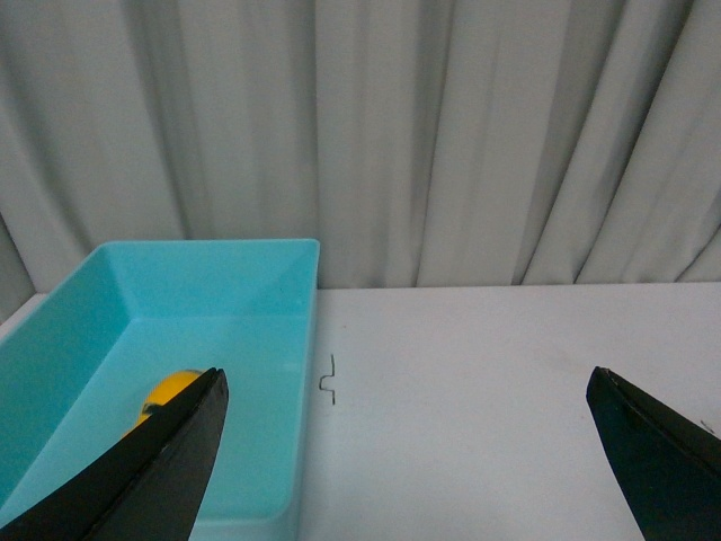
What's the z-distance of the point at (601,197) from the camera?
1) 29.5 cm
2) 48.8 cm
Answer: 2) 48.8 cm
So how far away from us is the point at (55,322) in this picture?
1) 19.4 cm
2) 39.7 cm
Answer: 2) 39.7 cm
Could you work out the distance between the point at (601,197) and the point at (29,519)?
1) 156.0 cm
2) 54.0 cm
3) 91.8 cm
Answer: 2) 54.0 cm
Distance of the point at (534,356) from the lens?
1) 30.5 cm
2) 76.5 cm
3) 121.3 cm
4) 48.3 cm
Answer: 4) 48.3 cm
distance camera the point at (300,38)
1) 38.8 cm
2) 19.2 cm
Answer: 1) 38.8 cm
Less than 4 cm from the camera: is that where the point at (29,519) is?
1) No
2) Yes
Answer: 1) No
